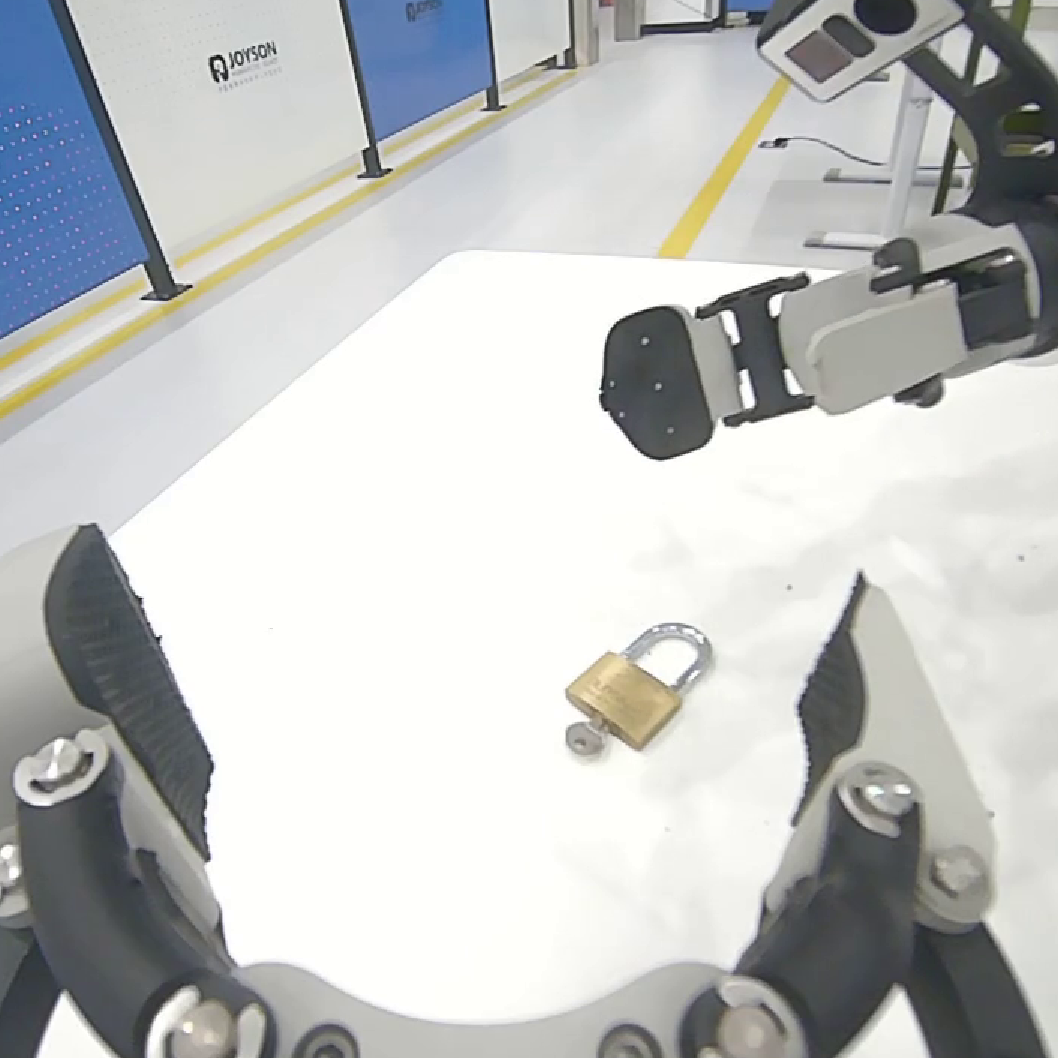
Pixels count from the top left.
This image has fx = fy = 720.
Planning a pinch grasp: is the small brass padlock narrower than the 30 mm finger gap? (Y/N)

N

What's the distance from my viewpoint to the small brass padlock? A rough figure will do. Tell me briefly.

333 mm, roughly.

